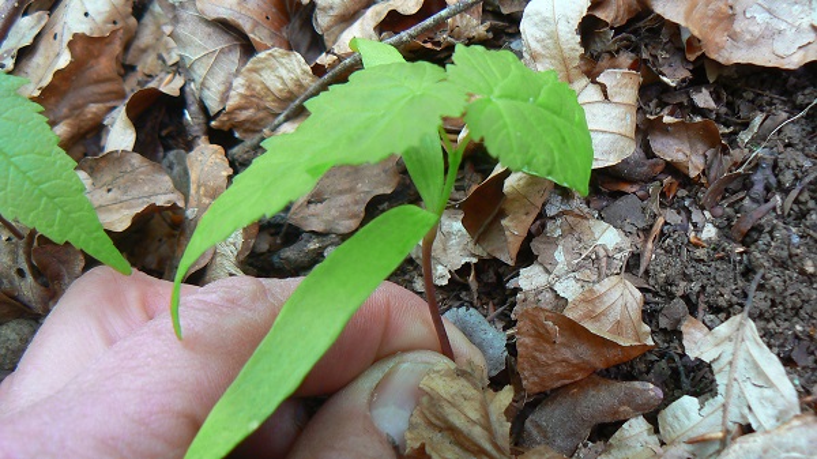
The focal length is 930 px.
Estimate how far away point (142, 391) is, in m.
0.177
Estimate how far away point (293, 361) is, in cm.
14.3
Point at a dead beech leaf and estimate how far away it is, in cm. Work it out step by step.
Location: (563, 350)
Edge pixels: (516, 346), (648, 349)
Size in pixels = √((648 - 516)² + (349 - 346)²) = 132 px
Physical size ≈ 2.9 cm
Depth = focal length · physical size / size in pixels = 930 · 2.9 / 132 = 20.4 cm
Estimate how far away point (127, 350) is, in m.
0.181
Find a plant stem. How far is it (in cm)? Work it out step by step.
Location: (433, 292)
Edge pixels: (426, 233), (445, 356)
Size in pixels = √((445 - 426)² + (356 - 233)²) = 124 px
Physical size ≈ 2.4 cm
Depth = focal length · physical size / size in pixels = 930 · 2.4 / 124 = 18.0 cm
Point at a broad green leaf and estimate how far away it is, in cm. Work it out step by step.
Location: (327, 145)
Edge pixels: (174, 283), (444, 71)
Size in pixels = √((444 - 174)² + (283 - 71)²) = 343 px
Physical size ≈ 5.5 cm
Depth = focal length · physical size / size in pixels = 930 · 5.5 / 343 = 14.9 cm
